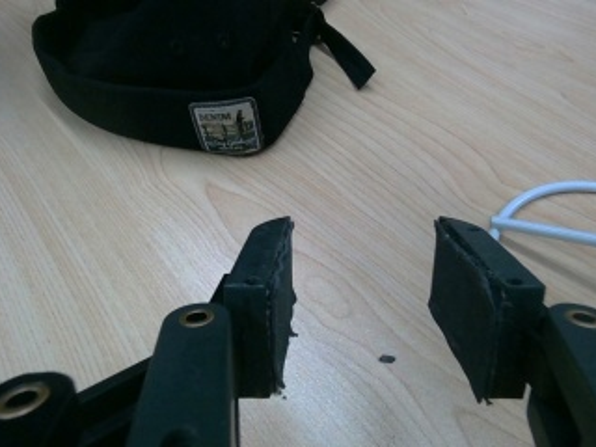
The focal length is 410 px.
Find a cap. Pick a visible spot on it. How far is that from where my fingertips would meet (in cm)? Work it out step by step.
Where the fingertips would meet: pixel (361, 246), depth ≈ 11.2 cm
Cap: pixel (168, 84), depth ≈ 21.3 cm
Ahead = object depth − fingertip depth = 21.3 − 11.2 = 10.1 cm
Right of the fingertips ≈ -9.4 cm
Down from the fingertips ≈ -8.0 cm
Distance = √(ahead² + right² + down²) = √(10.1² + (-9.4)² + (-8.0)²) = 15.9 cm
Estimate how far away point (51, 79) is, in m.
0.230
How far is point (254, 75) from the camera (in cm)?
21.7
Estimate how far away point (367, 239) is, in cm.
19.1
